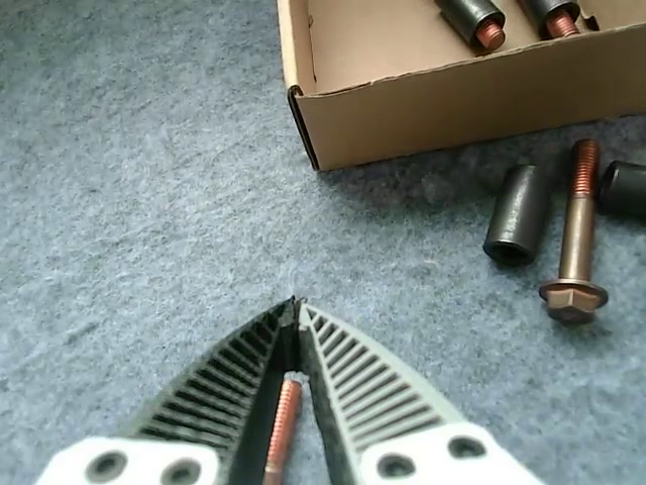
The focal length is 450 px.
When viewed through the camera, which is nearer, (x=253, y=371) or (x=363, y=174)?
(x=253, y=371)

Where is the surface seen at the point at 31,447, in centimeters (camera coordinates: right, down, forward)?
(-11.5, 8.1, 17.9)

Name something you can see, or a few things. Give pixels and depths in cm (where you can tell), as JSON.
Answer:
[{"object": "copper bolt", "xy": [284, 418]}, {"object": "box", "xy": [434, 96], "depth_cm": 16.6}]

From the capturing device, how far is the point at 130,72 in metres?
0.260

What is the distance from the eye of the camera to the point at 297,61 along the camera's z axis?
16.8 centimetres

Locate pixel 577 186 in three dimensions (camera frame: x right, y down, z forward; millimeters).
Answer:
(96, -21, 172)

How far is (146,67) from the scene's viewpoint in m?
0.259

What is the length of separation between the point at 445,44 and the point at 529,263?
0.116 metres

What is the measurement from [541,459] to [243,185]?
157 millimetres

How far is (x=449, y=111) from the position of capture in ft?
0.572

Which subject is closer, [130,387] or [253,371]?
[253,371]

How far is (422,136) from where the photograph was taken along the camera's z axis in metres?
0.188

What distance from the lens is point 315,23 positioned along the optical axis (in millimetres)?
243

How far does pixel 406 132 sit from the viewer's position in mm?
184

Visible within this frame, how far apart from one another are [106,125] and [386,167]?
0.504ft

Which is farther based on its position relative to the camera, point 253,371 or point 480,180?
point 480,180

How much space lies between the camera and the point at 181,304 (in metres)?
0.192

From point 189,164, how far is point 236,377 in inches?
5.85
